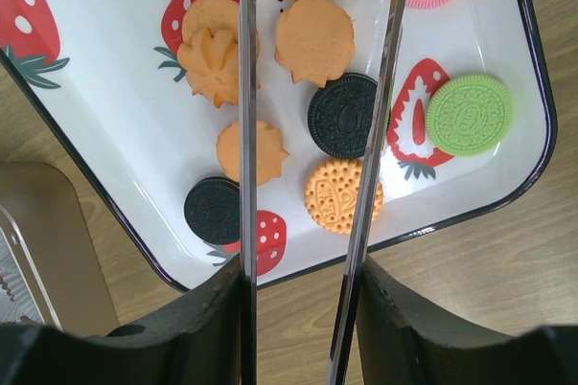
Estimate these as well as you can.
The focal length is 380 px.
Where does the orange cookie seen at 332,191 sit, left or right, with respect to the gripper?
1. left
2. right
2
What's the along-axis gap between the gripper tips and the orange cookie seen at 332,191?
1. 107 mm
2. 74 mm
2
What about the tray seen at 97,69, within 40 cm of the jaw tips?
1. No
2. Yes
2
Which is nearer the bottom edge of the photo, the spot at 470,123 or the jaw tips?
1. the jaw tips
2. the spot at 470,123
1
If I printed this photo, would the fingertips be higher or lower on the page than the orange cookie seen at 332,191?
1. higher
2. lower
2
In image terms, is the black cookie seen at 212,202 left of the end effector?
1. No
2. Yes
2
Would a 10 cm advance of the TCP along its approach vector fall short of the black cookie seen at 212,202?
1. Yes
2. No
2
